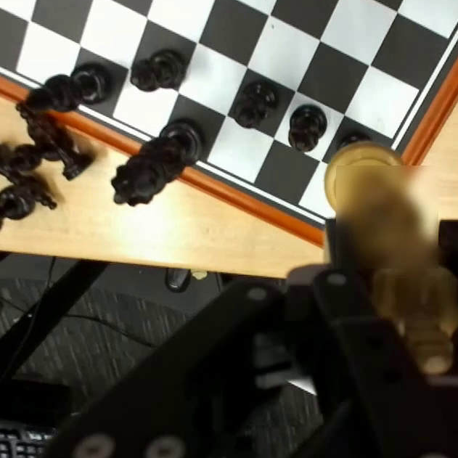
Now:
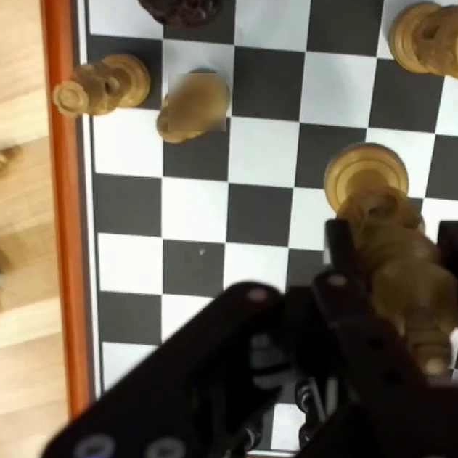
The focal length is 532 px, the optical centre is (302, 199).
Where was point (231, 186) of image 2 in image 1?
out of view
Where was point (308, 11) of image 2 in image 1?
out of view
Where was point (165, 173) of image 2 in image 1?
out of view
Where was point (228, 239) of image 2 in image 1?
out of view
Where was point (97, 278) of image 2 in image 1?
out of view
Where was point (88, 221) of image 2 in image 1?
out of view
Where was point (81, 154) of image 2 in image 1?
out of view
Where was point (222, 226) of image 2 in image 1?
out of view
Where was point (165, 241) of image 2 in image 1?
out of view
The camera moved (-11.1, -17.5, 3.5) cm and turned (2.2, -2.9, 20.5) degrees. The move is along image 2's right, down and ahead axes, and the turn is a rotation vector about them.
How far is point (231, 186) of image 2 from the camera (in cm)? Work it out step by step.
Match in image 1: out of view, so can't triangulate
Depth by eye: about 32.1 cm
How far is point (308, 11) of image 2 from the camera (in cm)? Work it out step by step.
Match in image 1: out of view, so can't triangulate
Depth by eye: about 28.8 cm
